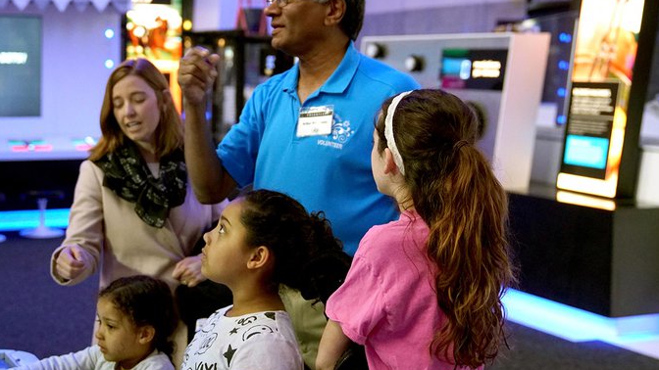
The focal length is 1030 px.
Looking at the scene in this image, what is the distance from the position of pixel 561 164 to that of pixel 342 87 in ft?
14.2

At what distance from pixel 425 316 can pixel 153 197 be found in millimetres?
1163

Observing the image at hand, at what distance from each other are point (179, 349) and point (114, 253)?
463mm

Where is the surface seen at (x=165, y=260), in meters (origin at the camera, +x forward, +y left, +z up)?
(2.74, 0.44, -0.20)

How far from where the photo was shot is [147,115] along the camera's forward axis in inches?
106

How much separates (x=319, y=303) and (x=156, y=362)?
428 millimetres

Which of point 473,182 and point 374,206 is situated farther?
point 374,206

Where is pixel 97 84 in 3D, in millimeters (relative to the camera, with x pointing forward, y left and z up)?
(10580, 2403, 1043)

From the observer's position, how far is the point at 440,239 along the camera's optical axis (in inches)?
65.9

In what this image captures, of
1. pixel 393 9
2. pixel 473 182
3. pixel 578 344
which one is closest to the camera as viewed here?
pixel 473 182

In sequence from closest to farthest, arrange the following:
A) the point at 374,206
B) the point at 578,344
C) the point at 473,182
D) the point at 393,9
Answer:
the point at 473,182 < the point at 374,206 < the point at 578,344 < the point at 393,9

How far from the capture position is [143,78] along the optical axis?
2.70 metres

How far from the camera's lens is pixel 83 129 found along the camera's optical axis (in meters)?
10.5

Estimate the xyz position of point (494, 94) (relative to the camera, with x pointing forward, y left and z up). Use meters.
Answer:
(7.10, -1.12, 0.62)

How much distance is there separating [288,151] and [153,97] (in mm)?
483

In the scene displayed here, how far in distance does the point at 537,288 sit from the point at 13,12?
6.21 metres

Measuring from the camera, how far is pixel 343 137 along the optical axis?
7.77ft

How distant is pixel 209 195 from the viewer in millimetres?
2641

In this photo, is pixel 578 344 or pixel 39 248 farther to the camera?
pixel 39 248

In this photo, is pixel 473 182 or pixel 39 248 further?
pixel 39 248

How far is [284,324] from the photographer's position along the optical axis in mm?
1849

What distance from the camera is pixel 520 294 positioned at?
6630 mm

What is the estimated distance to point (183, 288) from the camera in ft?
7.99
